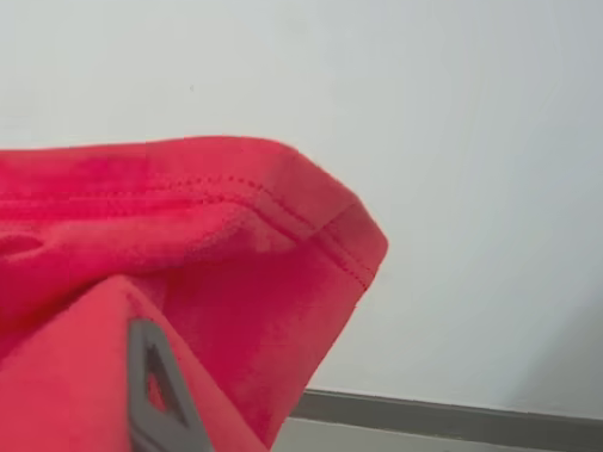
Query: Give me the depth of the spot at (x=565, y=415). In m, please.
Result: About 0.626 metres from the camera.
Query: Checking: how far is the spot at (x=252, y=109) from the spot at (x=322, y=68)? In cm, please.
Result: Estimated: 7.0 centimetres.
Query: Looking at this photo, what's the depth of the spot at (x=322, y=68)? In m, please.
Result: The spot at (x=322, y=68) sits about 0.517 metres away.
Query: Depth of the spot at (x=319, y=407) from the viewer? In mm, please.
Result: Close to 708 millimetres.
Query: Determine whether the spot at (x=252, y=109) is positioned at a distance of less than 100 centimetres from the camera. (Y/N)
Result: Y.
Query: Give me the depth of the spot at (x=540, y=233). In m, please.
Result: Estimated at 0.540 metres.
